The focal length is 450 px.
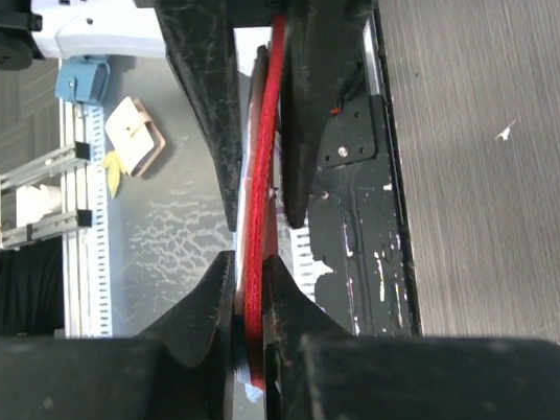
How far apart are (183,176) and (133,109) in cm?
13.5

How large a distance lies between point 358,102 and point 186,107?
26.3cm

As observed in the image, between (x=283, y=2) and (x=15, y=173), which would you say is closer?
(x=283, y=2)

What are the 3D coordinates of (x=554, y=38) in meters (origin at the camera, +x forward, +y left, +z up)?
(0.410, -0.244, 0.153)

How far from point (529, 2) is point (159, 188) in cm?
49.6

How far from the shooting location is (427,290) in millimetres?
453

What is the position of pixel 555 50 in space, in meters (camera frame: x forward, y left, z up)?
(0.409, -0.244, 0.142)

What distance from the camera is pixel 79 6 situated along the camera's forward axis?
33.2 centimetres

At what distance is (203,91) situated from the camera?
127 mm

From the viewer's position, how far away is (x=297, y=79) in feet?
0.446

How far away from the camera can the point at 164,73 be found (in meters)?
0.667

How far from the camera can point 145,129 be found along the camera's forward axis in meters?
0.647

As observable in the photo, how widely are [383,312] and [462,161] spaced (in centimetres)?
17.1

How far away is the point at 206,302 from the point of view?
0.095 meters

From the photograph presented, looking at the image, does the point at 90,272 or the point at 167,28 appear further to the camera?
the point at 90,272

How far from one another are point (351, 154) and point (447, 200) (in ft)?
0.363

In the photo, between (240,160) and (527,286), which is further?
(527,286)

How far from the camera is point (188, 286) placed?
2.015 ft

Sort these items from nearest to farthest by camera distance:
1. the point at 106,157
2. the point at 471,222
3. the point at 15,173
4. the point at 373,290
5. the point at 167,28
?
the point at 167,28 < the point at 471,222 < the point at 373,290 < the point at 106,157 < the point at 15,173

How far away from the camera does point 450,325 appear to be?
0.440 meters

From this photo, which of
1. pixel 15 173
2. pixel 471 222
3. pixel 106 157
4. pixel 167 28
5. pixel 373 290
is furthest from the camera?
pixel 15 173

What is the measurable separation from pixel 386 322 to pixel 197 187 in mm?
303

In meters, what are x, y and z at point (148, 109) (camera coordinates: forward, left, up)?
(0.679, 0.201, 0.154)
